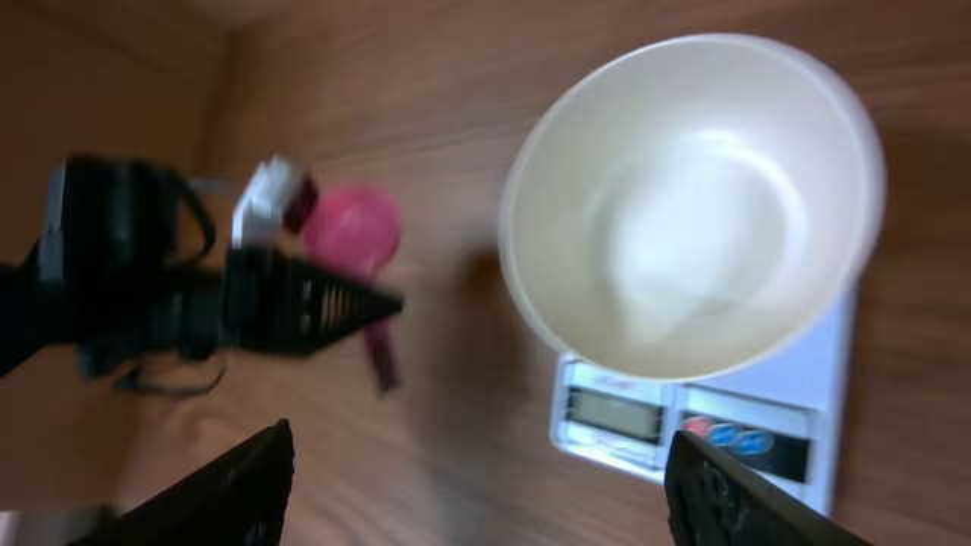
1. Say whether the scale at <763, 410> is less than 40 cm from the pincer tips. Return JSON.
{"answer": true}
2. Tell the distance of the fingers tips to the pink scoop at <352, 228>. Measure in centimetres. Return JSON.
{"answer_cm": 28.4}
3. How far forward must the end effector still travel before its fingertips draw even with the bowl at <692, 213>? Measure in centimetres. Return JSON.
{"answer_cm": 20.5}
4. Should you shift left or right to be lined up with the bowl? Return JSON.
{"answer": "right"}
